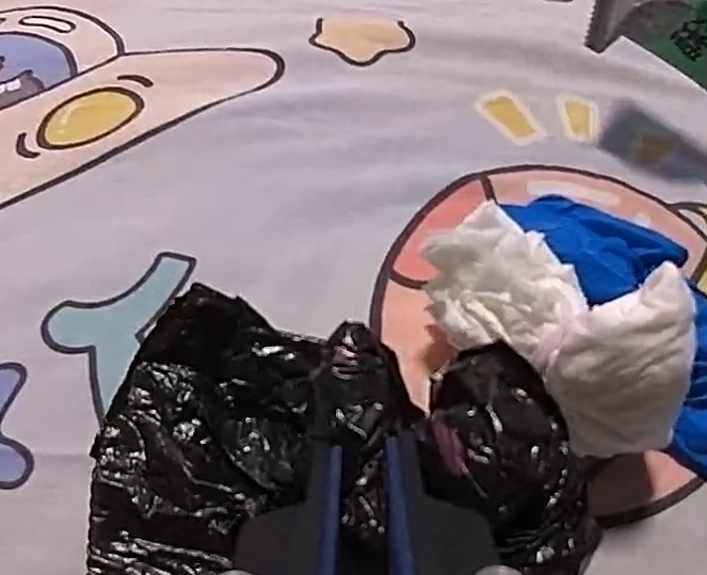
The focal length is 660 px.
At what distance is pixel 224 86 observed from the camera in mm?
288

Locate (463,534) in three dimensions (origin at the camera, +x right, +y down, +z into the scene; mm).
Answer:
(16, 36, 91)

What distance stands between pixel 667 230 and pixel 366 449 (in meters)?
0.191

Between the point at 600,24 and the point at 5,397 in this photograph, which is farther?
the point at 600,24

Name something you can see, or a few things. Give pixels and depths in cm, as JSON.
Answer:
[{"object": "bed", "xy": [251, 130], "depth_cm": 26.7}]

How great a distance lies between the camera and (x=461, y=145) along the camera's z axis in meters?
0.276

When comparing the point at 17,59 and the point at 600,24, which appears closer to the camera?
the point at 600,24

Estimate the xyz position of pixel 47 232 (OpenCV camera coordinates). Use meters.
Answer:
(-0.113, -0.021, 0.223)

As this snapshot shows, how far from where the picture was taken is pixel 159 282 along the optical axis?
21.1 centimetres

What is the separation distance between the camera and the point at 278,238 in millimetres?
230

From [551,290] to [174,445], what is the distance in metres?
0.103

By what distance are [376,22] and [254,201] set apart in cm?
15.0

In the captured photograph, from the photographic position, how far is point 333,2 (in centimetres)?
35.3

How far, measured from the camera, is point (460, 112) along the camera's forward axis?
0.291 m

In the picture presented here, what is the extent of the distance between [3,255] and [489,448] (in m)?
0.183

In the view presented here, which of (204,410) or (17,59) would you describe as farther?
(17,59)

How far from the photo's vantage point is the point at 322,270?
0.727 feet

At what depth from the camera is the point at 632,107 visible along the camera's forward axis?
1.035ft
